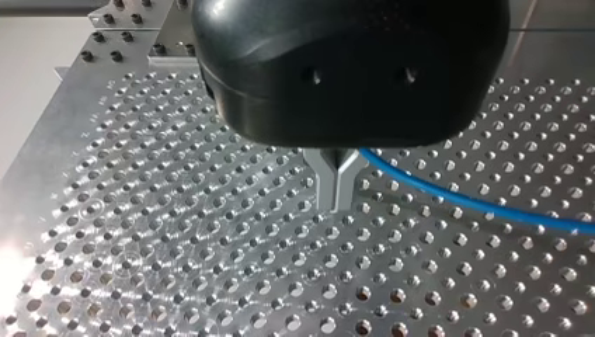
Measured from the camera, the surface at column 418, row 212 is 0.286 m away.
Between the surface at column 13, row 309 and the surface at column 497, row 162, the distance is 0.333 m.
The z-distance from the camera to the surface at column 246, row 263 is 0.271 m.
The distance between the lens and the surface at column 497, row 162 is 0.305 m.
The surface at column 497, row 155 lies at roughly 0.308 m from the camera.
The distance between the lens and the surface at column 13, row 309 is 0.262 m.
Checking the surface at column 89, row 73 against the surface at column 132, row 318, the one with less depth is the surface at column 132, row 318.
